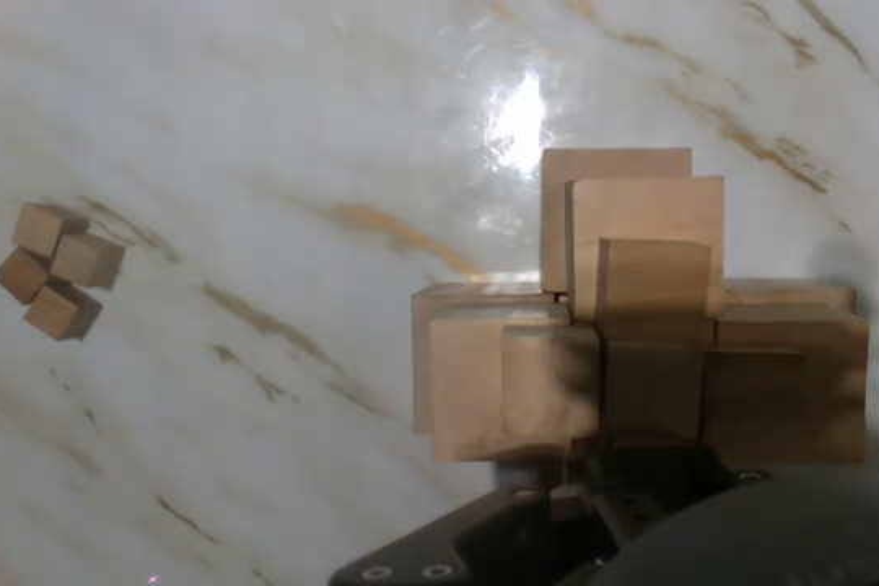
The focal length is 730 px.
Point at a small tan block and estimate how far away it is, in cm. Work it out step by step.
Position in the image: (48, 222)
Opposite edges: (42, 256), (58, 208)
Size in pixels = √((58 − 42)² + (256 − 208)²) = 51 px
Physical size ≈ 2.4 cm
Depth = focal length × physical size / size in pixels = 730 × 2.4 / 51 = 34.4 cm
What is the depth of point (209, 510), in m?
0.370
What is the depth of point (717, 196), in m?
0.241
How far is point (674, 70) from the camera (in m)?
0.344
